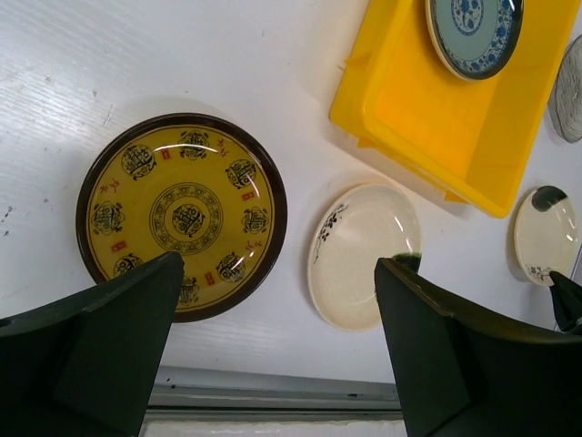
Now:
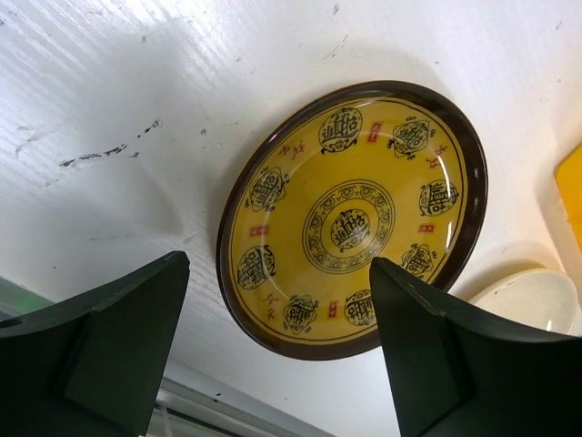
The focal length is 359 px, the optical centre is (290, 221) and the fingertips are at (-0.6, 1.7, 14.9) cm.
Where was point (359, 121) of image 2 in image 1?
[148, 150]
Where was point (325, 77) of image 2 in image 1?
[111, 134]
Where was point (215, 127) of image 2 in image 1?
[52, 194]
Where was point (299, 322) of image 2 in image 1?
[187, 297]
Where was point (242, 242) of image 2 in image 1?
[108, 258]
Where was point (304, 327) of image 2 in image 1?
[192, 298]
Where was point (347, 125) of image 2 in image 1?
[141, 156]
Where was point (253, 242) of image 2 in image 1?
[118, 255]
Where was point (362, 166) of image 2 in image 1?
[170, 176]
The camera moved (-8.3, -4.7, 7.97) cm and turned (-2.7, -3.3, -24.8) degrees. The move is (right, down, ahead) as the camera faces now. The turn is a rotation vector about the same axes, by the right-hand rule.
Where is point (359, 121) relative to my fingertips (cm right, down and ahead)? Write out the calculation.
Same point in image 1: (148, 150)
Lens distortion: small
Corrected for the turn = (148, 150) rotated by (2.7, 3.3, 24.8) degrees = (215, 85)
Shift in x = 215 - 359 = -144 px
Pixels from centre = 215 - 290 = -75 px
Depth = (focal length × move right - pixels from centre × move ahead) / shift = (359 × (-8.3) - (-75) × 7.97) / (-144) = (-2979.7 - (-597.75)) / (-144) = -2381.95 / (-144) = 16.5 cm
Right of the camera = (x - centre x) × depth / focal length = (359 - 290) × 16.5 / 359 = 3.2 cm
Down from the camera = (y - centre y) × depth / focal length = (121 - 221) × 16.5 / 359 = -4.6 cm
Offset = (right, down, depth) - fingertips = (3.2, -4.6, 16.5) - (-0.6, 1.7, 14.9) = (3.8, -6.3, 1.6) cm
Between the fingers? no
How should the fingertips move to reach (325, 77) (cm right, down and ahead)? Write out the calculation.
Same point in image 1: (111, 134)
Lens distortion: small
Corrected for the turn = (111, 134) rotated by (2.7, 3.3, 24.8) degrees = (188, 56)
Shift in x = 188 - 325 = -137 px
Pixels from centre = 188 - 290 = -102 px
Depth = (focal length × move right - pixels from centre × move ahead) / shift = (359 × (-8.3) - (-102) × 7.97) / (-137) = (-2979.7 - (-812.94)) / (-137) = -2166.76 / (-137) = 15.8 cm
Right of the camera = (x - centre x) × depth / focal length = (325 - 290) × 15.8 / 359 = 1.5 cm
Down from the camera = (y - centre y) × depth / focal length = (77 - 221) × 15.8 / 359 = -6.3 cm
Offset = (right, down, depth) - fingertips = (1.5, -6.3, 15.8) - (-0.6, 1.7, 14.9) = (2.1, -8.0, 0.9) cm
Between the fingers? no
